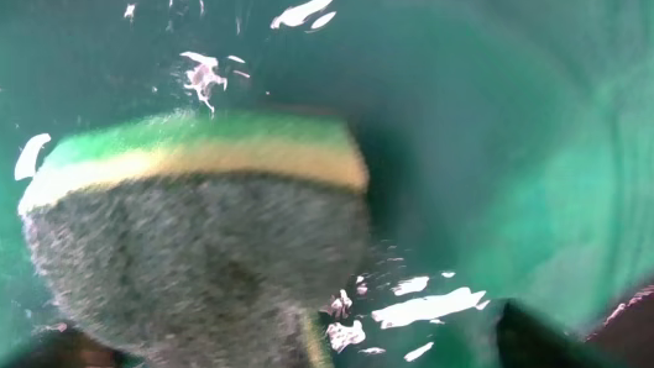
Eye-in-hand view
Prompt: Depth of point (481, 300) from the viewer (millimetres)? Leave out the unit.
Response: 116

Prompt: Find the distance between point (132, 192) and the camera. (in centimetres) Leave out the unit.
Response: 5.8

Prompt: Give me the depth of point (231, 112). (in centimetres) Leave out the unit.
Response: 8.0

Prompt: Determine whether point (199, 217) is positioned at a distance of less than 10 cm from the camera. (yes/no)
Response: Yes

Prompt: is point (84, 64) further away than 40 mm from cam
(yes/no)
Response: Yes

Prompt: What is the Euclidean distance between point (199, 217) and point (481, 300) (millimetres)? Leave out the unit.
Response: 89

